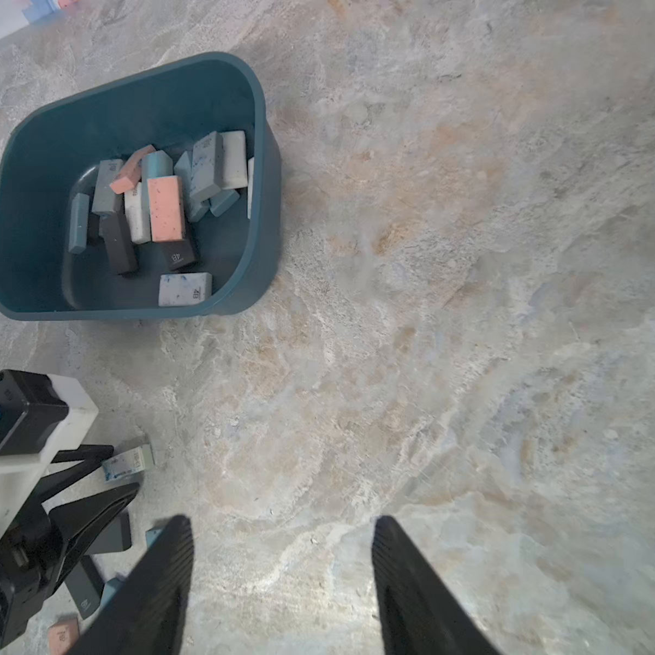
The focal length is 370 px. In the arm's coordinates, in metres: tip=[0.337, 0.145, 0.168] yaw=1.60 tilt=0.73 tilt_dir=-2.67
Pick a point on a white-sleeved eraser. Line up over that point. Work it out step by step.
White-sleeved eraser: pixel (183, 287)
Where the gripper would land: (373, 456)
Error right in the picture ≈ -0.140 m
Error up in the picture ≈ 0.114 m
Picture right, in the arm's axes = (cos(yaw), sin(yaw)) = (cos(1.60), sin(1.60)) = (-0.029, 1.000)
Picture up, in the arm's axes = (-sin(yaw), cos(yaw)) = (-1.000, -0.029)
Move = error right × picture right + error up × picture up = -0.140 × (-0.029, 1.000) + 0.114 × (-1.000, -0.029) = (-0.110, -0.143) m
Target = tip + move = (0.337, 0.145) + (-0.110, -0.143) = (0.227, 0.002) m
Distance to move = √((-0.110)² + (-0.143)²) = 0.180 m
Lined up before the move (within 0.02 m)? 0.180 ≥ 0.02, so no
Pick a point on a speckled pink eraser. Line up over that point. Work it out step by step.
Speckled pink eraser: pixel (129, 176)
Where the gripper would land: (373, 456)
Error right in the picture ≈ -0.180 m
Error up in the picture ≈ 0.199 m
Picture right, in the arm's axes = (cos(yaw), sin(yaw)) = (cos(1.60), sin(1.60)) = (-0.029, 1.000)
Picture up, in the arm's axes = (-sin(yaw), cos(yaw)) = (-1.000, -0.029)
Move = error right × picture right + error up × picture up = -0.180 × (-0.029, 1.000) + 0.199 × (-1.000, -0.029) = (-0.194, -0.186) m
Target = tip + move = (0.337, 0.145) + (-0.194, -0.186) = (0.143, -0.041) m
Distance to move = √((-0.194)² + (-0.186)²) = 0.269 m
Lined up before the move (within 0.02 m)? 0.269 ≥ 0.02, so no
